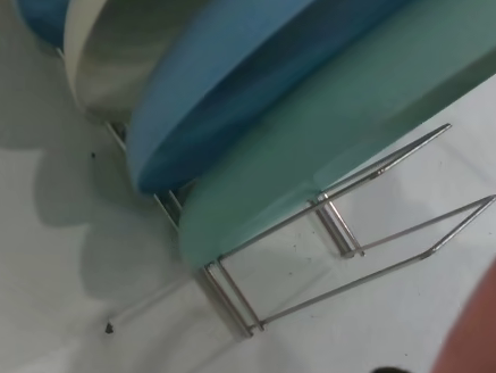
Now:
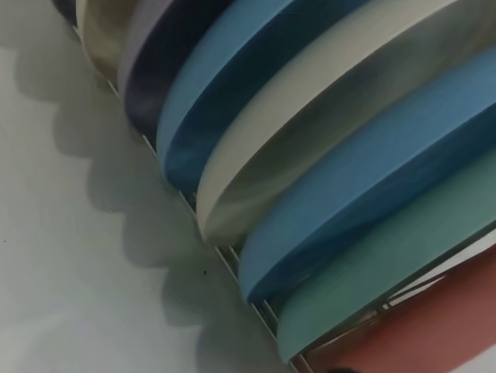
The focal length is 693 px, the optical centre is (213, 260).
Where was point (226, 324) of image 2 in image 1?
[122, 222]
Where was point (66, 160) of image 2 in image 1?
out of view
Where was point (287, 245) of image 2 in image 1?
[178, 109]
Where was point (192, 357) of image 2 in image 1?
[75, 264]
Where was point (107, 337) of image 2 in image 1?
out of view
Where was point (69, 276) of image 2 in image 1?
out of view
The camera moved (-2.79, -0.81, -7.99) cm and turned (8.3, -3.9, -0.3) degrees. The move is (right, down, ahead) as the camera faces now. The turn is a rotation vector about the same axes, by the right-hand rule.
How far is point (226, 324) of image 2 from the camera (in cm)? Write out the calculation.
Same point in image 1: (122, 222)
Lens distortion: small
With the camera's turn undone = (122, 222) rotated by (-8.3, 3.9, 0.3) degrees = (169, 322)
Shift in x = 169 − 226 = -57 px
Pixels from centre = 169 − 213 = -44 px
Depth = (focal length × move right − pixels from centre × move ahead) ÷ shift = (693 × (-2.79) − (-44) × (-7.99)) ÷ (-57) = (-1933.47 − 351.56) ÷ (-57) = -2285.03 ÷ (-57) = 40.1 cm
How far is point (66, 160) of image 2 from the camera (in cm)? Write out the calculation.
Same point in image 1: out of view, so can't triangulate
Depth ≈ 39.0 cm
